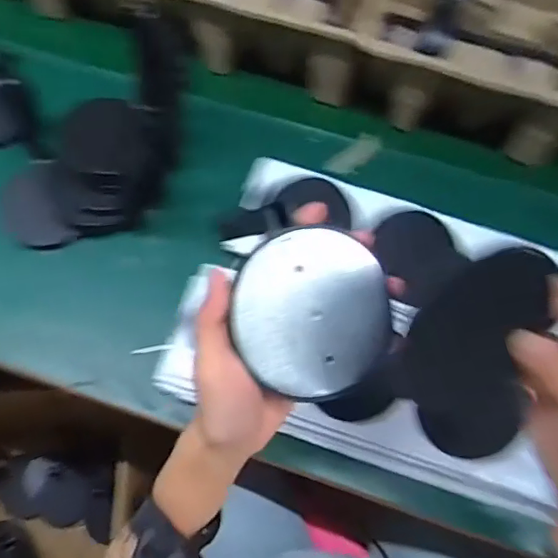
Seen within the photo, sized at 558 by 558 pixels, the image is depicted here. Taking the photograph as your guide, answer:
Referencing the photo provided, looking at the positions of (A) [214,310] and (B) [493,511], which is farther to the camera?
(B) [493,511]

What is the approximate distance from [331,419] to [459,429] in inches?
7.13

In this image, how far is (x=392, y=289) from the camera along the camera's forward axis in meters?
0.345

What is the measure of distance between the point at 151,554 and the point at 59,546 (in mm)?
975

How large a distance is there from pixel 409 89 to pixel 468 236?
16.9 cm

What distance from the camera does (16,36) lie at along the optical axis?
0.838 m

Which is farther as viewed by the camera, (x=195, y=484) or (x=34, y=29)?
(x=34, y=29)

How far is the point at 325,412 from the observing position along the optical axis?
47.2 centimetres

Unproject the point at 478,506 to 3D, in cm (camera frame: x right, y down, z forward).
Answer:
(16.9, 19.4, 47.5)

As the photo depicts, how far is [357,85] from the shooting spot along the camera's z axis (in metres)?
0.631

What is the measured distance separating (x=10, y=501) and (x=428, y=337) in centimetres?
98.7

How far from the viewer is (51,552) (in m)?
1.105

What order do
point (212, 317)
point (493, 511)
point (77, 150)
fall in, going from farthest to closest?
point (77, 150) > point (493, 511) > point (212, 317)

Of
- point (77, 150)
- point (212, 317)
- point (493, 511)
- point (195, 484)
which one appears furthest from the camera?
point (77, 150)

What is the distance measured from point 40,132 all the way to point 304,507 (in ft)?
1.746

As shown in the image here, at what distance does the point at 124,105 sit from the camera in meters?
0.589

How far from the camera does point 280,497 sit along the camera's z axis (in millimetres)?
700

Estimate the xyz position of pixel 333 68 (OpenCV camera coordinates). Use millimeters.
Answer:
(56, -218, 618)

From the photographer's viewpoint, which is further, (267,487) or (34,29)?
(34,29)

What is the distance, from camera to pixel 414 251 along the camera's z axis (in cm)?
59.3

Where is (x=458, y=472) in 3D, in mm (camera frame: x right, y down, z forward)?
(148, 161, 463)

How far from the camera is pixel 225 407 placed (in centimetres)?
30.8

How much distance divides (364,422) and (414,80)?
0.341 metres
